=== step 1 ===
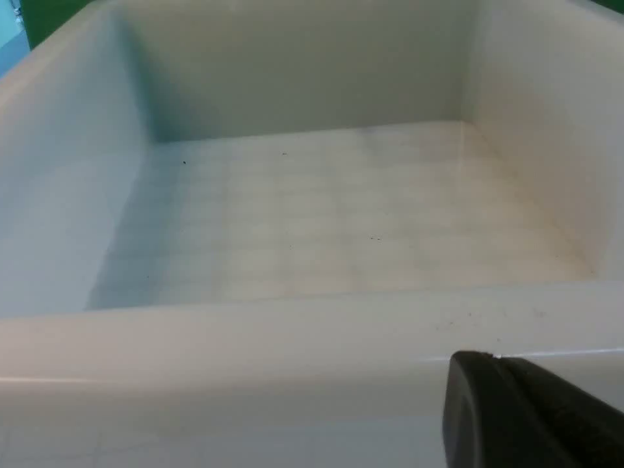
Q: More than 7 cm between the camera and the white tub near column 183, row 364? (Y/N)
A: Y
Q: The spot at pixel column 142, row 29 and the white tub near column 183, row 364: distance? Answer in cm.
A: 47.8 cm
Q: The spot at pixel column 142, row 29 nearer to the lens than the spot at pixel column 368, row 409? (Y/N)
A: N
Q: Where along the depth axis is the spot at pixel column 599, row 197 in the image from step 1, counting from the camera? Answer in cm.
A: 38.3 cm
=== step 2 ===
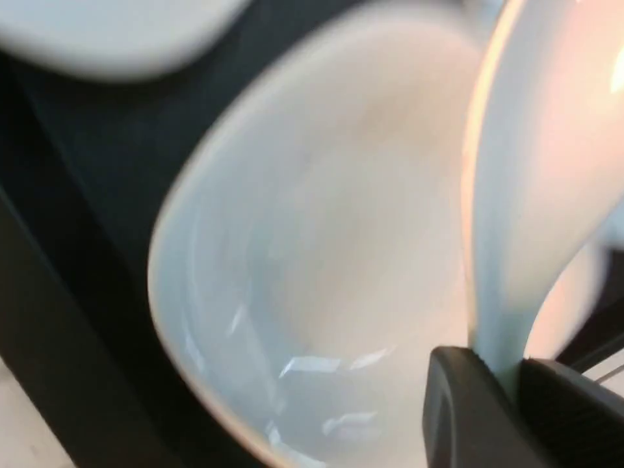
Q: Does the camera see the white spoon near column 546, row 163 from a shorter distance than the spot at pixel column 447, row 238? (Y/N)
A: Y
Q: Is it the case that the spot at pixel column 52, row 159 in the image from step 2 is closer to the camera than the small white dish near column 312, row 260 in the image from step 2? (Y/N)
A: Y
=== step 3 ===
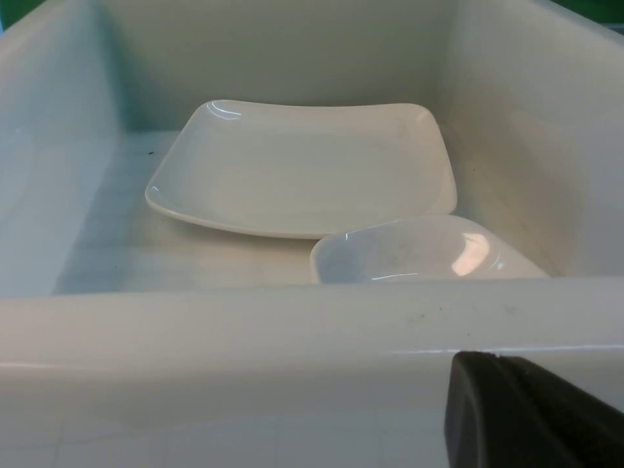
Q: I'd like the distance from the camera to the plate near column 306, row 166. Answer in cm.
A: 51.1 cm
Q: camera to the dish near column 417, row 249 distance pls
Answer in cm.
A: 37.4 cm
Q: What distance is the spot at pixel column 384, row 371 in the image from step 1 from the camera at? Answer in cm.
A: 13.3 cm
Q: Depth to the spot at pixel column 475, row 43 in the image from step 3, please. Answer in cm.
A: 54.3 cm
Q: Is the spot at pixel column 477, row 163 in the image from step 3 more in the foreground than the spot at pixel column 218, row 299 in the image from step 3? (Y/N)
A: N
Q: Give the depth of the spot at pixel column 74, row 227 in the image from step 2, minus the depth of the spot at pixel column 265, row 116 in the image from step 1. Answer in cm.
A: -42.1 cm
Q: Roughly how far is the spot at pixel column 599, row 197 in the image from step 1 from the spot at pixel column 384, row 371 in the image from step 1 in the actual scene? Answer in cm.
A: 30.4 cm
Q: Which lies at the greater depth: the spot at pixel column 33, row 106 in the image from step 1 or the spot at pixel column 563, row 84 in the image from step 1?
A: the spot at pixel column 563, row 84 in the image from step 1
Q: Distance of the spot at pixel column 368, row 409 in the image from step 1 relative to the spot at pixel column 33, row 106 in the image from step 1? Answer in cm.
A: 28.3 cm
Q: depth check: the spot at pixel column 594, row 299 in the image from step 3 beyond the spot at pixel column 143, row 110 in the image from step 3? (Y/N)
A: N
